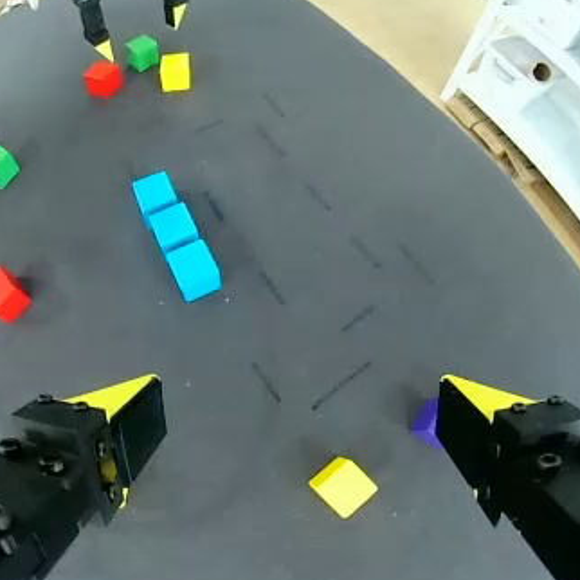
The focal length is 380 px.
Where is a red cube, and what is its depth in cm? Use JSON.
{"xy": [0, 289], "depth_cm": 21.7}
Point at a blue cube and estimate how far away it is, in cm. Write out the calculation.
Location: (191, 265)
Edges: (183, 247), (206, 294)
Apparent size = √((206 - 183)² + (294 - 247)²) = 52 px
Real size ≈ 3.8 cm
Depth = focal length · real size / apparent size = 380 · 3.8 / 52 = 27.8 cm
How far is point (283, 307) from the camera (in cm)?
28.6
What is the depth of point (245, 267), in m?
0.29
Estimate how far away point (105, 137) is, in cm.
33.1
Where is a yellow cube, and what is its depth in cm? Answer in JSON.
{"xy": [341, 485], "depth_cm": 20.4}
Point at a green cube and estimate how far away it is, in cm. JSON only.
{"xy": [0, 166], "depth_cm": 26.9}
